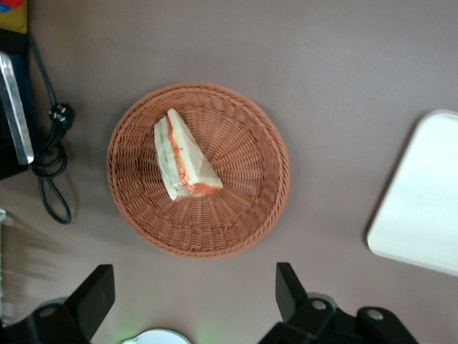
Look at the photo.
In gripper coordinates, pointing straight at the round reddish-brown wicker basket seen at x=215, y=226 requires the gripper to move down.
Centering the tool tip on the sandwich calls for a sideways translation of 4.4 centimeters left.
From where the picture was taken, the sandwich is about 37.5 centimeters away.
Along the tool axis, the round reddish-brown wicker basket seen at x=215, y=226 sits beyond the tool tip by 33.8 centimeters.
